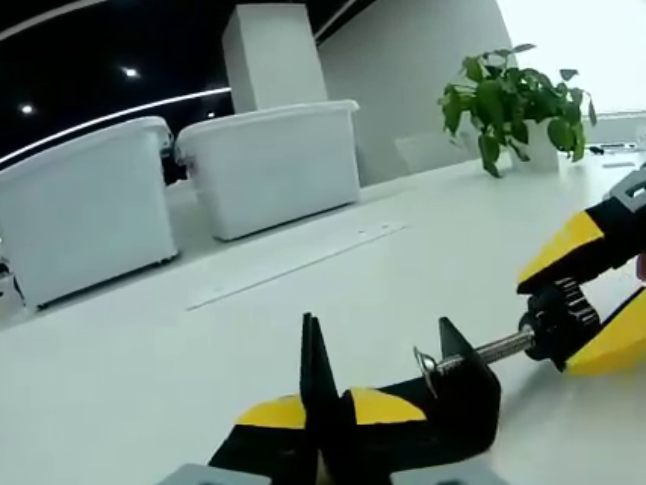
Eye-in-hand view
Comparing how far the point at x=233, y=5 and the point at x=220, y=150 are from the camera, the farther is the point at x=233, y=5.
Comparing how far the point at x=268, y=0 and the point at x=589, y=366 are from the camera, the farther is the point at x=268, y=0.
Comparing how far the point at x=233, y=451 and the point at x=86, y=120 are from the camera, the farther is the point at x=86, y=120.
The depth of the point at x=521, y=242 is 26.6 cm.
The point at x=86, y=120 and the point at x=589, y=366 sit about 510.0 cm from each other.
